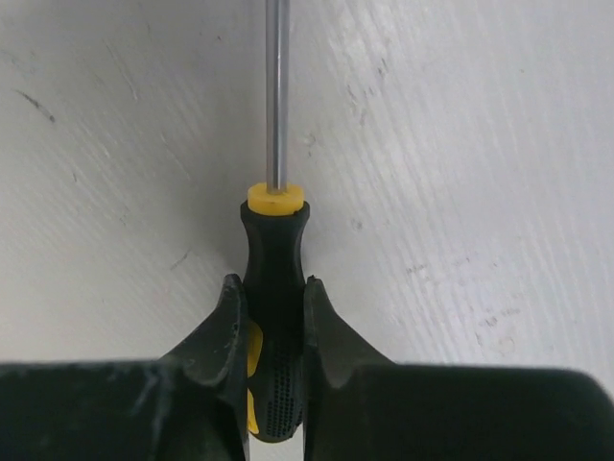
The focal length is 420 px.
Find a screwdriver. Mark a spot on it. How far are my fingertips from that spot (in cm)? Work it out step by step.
Where the fingertips would meet: pixel (280, 284), depth ≈ 14.9 cm
Screwdriver: pixel (275, 206), depth ≈ 12.5 cm
Forward = object depth − fingertip depth = 12.5 − 14.9 = -2.4 cm
Right of the fingertips ≈ -0.1 cm
Down from the fingertips ≈ -2.6 cm
Straight-line distance = √(forward² + right² + down²) = √((-2.4)² + (-0.1)² + (-2.6)²) = 3.5 cm
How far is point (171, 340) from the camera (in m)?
0.177
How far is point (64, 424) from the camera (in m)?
0.031
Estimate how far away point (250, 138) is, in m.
0.133
